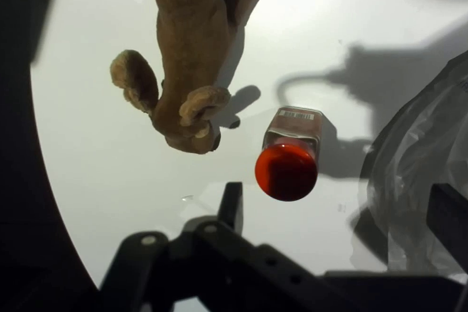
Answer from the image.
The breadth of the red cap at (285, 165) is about 4 cm.
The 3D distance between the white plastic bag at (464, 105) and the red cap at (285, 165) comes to 15 cm.
